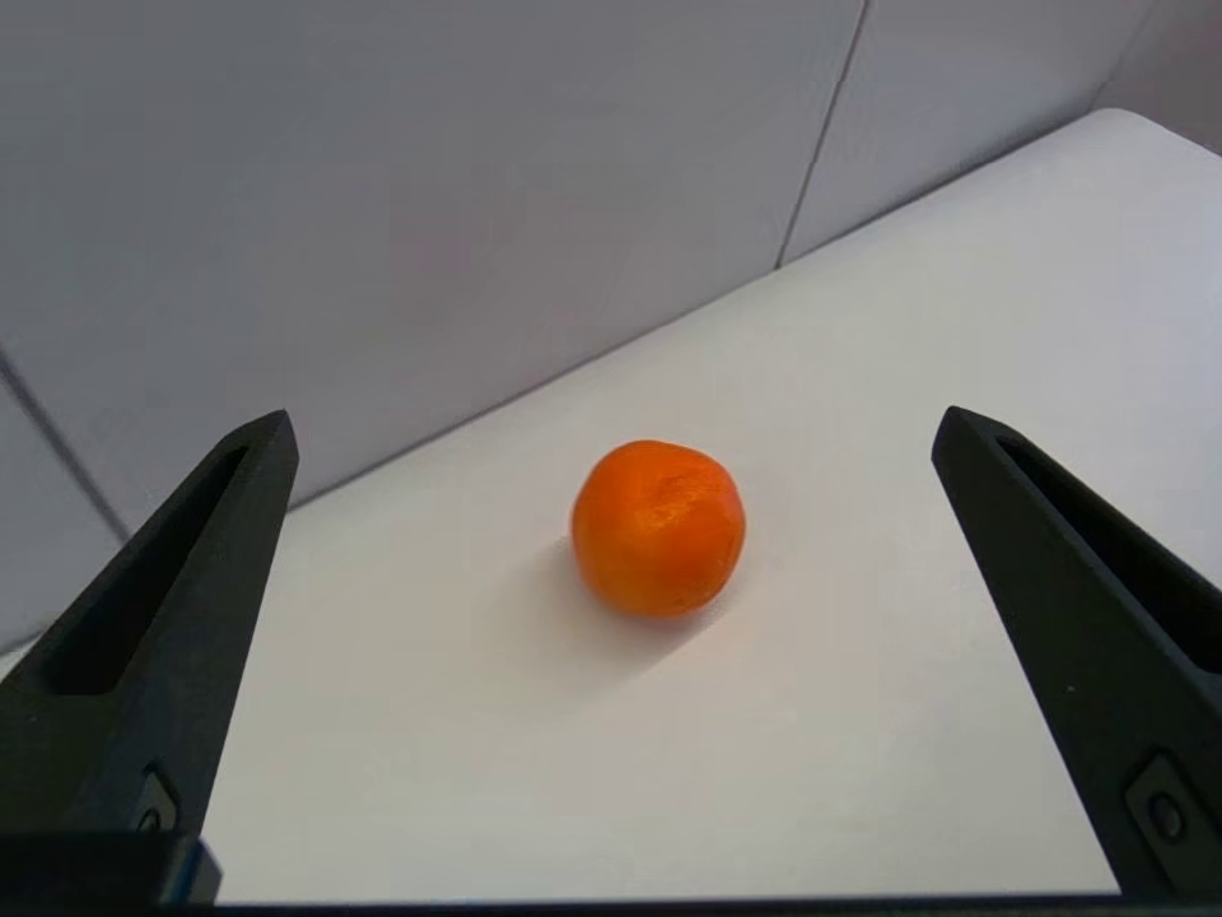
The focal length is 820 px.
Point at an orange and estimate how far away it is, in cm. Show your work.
Location: (658, 529)
Endpoints: (637, 617), (677, 444)
Size in the image = √((677 - 637)² + (617 - 444)²) = 178 px
Physical size ≈ 7.6 cm
Distance from the camera = focal length · physical size / size in the image = 820 · 7.6 / 178 = 35.0 cm
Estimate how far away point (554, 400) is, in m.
0.46
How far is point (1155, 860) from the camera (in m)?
0.08
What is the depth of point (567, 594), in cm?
39.0
